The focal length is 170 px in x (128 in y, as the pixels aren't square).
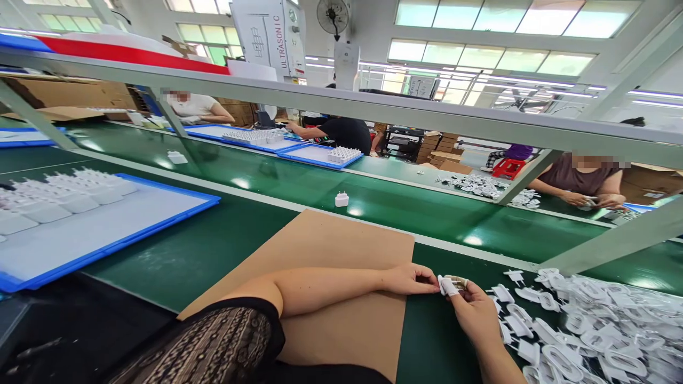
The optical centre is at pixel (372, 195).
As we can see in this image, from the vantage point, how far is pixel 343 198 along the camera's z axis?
61.9 cm

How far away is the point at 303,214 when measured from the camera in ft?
1.80

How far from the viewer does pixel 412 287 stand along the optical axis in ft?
1.08

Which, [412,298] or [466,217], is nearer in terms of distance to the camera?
[412,298]

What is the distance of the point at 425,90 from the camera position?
2451 mm

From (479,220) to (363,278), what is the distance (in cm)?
59.9

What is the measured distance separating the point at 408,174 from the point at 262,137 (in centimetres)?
103.7

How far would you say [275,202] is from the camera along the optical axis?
1.928ft

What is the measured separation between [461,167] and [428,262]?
58.82 inches

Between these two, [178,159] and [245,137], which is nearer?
[178,159]

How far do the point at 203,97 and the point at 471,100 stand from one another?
16.992 ft

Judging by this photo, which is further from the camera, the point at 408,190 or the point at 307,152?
the point at 307,152

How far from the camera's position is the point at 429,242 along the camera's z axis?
19.94 inches

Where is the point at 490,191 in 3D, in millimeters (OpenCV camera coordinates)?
(626, -26, 884)

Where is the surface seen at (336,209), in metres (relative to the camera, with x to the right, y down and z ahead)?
(-0.136, 0.077, 0.634)

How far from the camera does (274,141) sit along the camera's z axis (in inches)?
47.40

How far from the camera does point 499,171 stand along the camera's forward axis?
3.23 metres

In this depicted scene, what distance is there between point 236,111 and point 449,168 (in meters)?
4.48

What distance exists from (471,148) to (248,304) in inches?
171.70

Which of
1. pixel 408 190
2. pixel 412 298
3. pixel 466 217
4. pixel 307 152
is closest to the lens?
pixel 412 298

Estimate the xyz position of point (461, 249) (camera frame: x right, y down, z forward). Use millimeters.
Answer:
(262, 216, 493)

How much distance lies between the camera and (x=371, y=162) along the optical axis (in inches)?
47.15

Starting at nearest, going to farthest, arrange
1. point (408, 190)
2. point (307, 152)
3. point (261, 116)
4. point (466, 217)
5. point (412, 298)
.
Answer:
point (412, 298), point (466, 217), point (408, 190), point (307, 152), point (261, 116)
